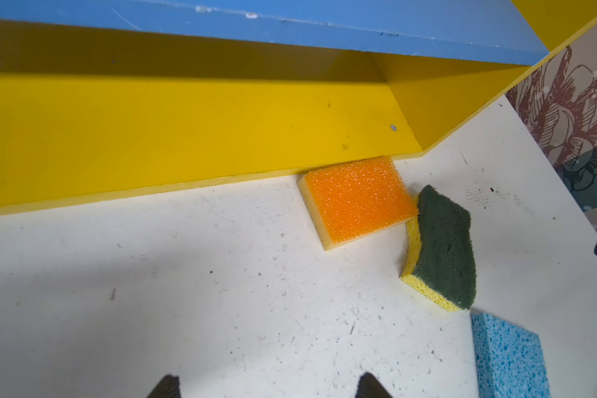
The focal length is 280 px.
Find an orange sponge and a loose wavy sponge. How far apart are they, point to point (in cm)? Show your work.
Orange sponge: at (359, 199), depth ≈ 27.5 cm
Loose wavy sponge: at (444, 248), depth ≈ 28.5 cm
Difference in the image plane ≈ 10.0 cm
Depth difference = 28.5 - 27.5 = 1.0 cm
Straight-line distance = √(difference in the image plane² + depth difference²) = √(10.0² + 1.0²) = 10.0 cm
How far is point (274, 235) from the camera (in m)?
0.252
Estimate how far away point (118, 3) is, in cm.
10.3
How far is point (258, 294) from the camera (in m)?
0.228
